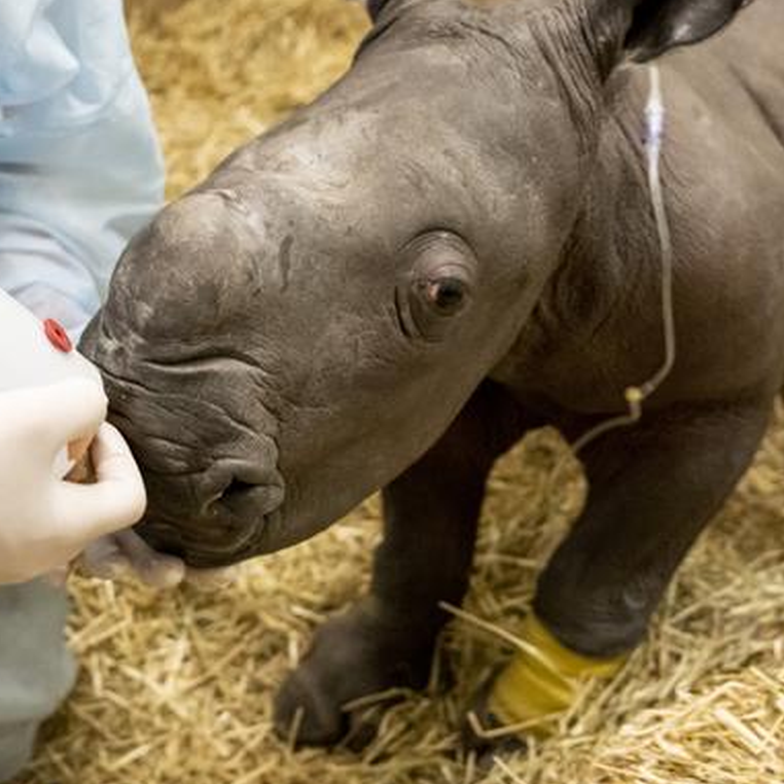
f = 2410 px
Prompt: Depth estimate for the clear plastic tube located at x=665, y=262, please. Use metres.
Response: ~1.55 metres

